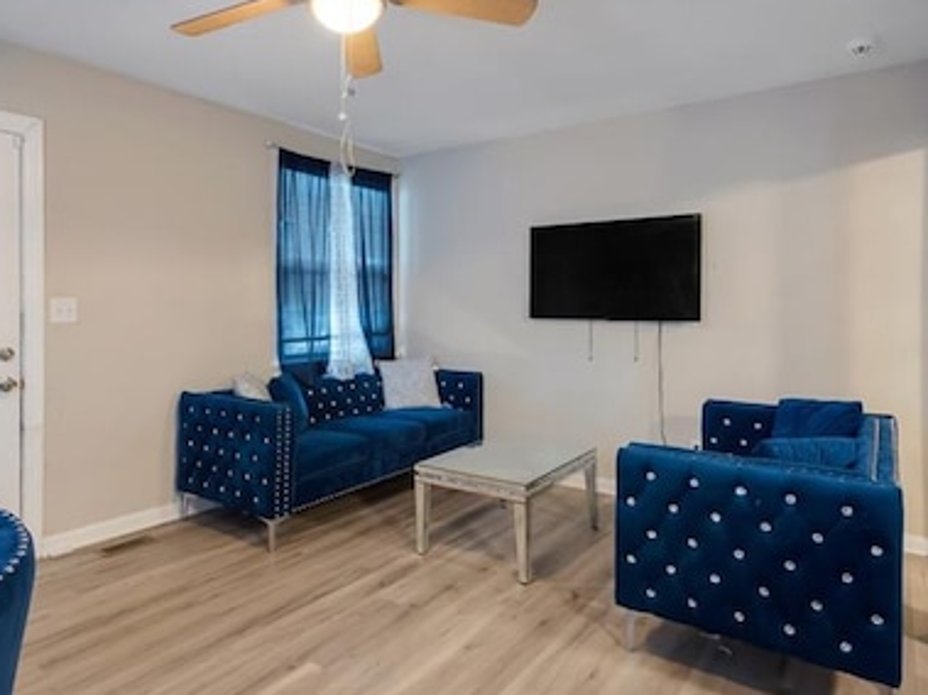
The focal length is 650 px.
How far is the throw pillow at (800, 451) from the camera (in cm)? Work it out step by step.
Edge pixels: (754, 451), (859, 454)
Actual size ≈ 36.9 cm
Size in pixels = sqrt((859 - 754)^2 + (454 - 451)^2) = 105 px
Distance = focal length * actual size / size in pixels = 650 * 36.9 / 105 = 228.4 cm
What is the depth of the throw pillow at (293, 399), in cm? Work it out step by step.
Edge pixels: (272, 377), (309, 425)
Actual size ≈ 38.4 cm
Size in pixels = sqrt((309 - 272)^2 + (425 - 377)^2) = 61 px
Distance = focal length * actual size / size in pixels = 650 * 38.4 / 61 = 409.2 cm
